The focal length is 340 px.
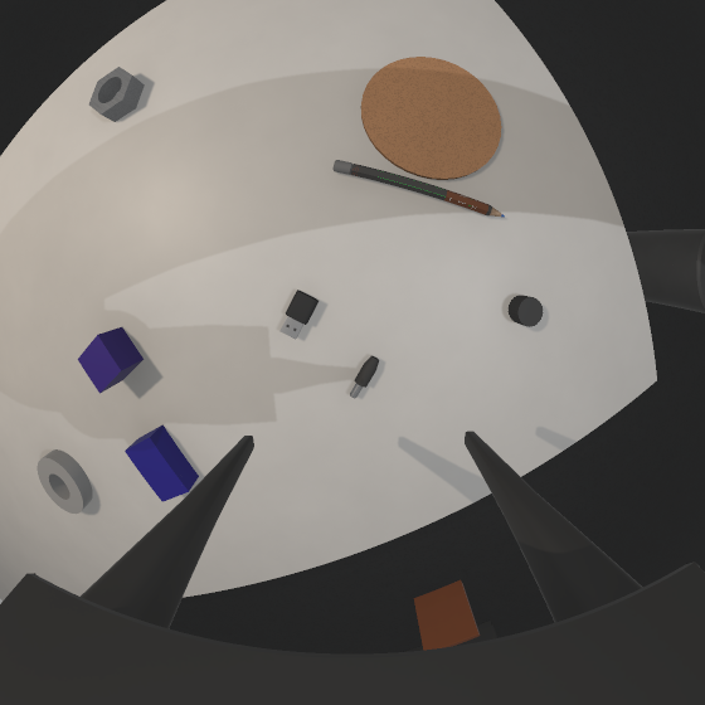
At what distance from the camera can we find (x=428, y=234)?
0.216 meters

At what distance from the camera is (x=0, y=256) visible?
20.4 centimetres

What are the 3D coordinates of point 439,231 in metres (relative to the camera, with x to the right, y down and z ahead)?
(0.059, -0.081, 0.215)

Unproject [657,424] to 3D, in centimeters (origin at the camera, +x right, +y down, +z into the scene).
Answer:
(146.8, 34.8, 116.1)

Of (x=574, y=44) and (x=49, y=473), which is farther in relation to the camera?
(x=574, y=44)

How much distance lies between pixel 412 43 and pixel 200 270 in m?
0.231

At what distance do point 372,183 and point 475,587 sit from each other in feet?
5.938

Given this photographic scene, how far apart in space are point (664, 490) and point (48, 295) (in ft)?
8.086

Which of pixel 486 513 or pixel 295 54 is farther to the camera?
pixel 486 513

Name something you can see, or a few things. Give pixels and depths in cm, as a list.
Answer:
- cap [525,310]: 21.3 cm
- nut [110,90]: 16.9 cm
- cube [110,359]: 19.9 cm
- plug [364,375]: 22.8 cm
- block [163,463]: 22.9 cm
- coaster [431,118]: 19.2 cm

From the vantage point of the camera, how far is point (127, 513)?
0.886 feet

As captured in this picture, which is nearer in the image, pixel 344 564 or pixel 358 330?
pixel 358 330

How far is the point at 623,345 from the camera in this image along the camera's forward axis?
0.236 m

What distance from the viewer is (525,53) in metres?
0.177

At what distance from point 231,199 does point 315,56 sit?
12.6 centimetres

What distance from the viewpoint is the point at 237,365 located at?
0.235 meters

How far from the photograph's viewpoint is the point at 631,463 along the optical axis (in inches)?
47.43

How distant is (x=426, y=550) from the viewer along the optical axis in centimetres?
126.2
